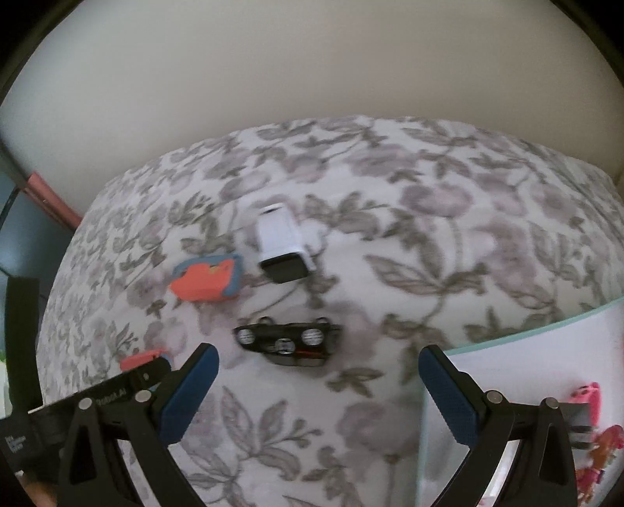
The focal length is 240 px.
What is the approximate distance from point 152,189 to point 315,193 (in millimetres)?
320

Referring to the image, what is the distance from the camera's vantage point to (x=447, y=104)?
26.1cm

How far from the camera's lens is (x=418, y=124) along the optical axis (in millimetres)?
255

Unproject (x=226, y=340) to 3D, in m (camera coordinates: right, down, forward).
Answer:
(-0.069, 0.068, 0.175)

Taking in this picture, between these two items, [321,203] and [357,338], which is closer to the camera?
[357,338]

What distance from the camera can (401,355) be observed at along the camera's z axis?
13.9cm

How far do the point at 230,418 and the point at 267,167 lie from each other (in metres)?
0.260

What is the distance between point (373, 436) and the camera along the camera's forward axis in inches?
4.59

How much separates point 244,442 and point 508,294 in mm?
226

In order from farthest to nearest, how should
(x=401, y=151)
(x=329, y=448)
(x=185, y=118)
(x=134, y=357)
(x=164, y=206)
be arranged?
(x=185, y=118) → (x=164, y=206) → (x=401, y=151) → (x=134, y=357) → (x=329, y=448)

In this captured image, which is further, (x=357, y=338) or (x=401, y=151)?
(x=401, y=151)

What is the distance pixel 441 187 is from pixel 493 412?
0.648ft

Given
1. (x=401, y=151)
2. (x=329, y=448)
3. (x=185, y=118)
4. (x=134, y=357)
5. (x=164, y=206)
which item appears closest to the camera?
(x=329, y=448)

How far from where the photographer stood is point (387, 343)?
0.478ft

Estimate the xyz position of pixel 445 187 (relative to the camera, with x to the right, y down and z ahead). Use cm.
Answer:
(12.4, -6.4, 19.6)

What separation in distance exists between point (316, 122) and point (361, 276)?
24.2cm

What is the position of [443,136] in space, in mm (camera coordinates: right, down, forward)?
(156, -145, 234)

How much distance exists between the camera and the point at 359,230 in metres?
0.192

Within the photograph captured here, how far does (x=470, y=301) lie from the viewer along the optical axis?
0.142 meters

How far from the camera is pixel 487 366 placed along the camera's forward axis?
114 millimetres

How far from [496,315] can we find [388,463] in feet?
0.414

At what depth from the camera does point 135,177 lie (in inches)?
16.71

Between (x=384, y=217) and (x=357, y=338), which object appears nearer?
(x=357, y=338)
